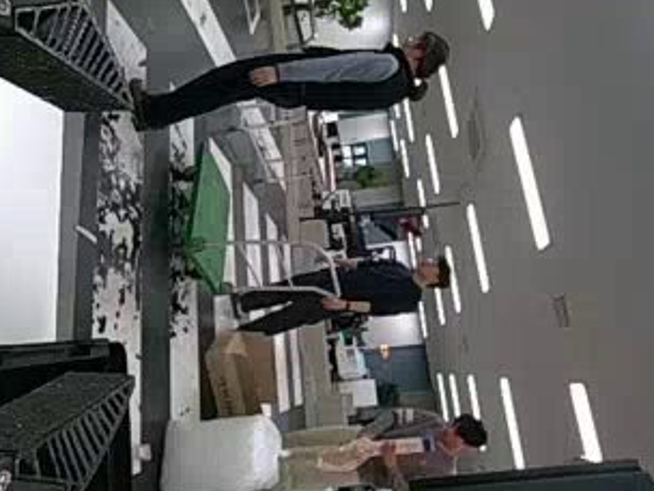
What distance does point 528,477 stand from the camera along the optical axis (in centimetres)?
150.7

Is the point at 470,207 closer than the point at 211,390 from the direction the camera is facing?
No

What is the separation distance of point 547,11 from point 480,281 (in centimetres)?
388.3

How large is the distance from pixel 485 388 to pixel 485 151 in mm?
3772

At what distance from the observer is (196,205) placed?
8.787 feet

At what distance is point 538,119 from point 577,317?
5.646 ft

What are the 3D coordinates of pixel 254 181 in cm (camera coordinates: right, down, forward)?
(-80.1, -70.0, 511.4)

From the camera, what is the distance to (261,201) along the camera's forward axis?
5338 millimetres

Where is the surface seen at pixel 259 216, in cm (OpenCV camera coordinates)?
(-74.7, -31.8, 508.1)

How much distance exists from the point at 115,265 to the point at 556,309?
3.649 metres

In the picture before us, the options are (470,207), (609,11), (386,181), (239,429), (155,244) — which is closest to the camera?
(239,429)

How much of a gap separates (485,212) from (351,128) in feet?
18.766

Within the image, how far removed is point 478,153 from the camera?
6121 mm

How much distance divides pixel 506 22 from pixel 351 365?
6.465 metres

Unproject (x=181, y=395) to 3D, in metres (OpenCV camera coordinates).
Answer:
(-0.825, 0.847, 2.612)

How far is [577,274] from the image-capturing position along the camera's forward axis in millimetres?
3741

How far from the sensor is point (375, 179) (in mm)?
11260

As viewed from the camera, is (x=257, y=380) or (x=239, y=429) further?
(x=257, y=380)

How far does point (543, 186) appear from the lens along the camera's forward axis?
421.3 centimetres

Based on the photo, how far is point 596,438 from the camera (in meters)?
3.716

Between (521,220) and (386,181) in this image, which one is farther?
(386,181)

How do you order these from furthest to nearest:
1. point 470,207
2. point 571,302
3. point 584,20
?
point 470,207 → point 571,302 → point 584,20

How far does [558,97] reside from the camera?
3732 mm
